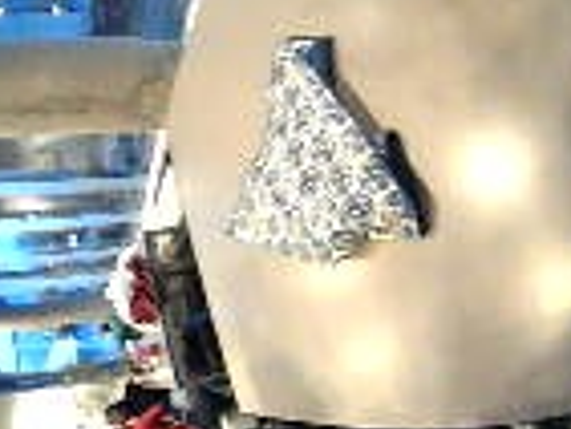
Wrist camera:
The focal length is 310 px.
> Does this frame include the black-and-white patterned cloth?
Yes
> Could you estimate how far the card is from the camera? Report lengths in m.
Not found
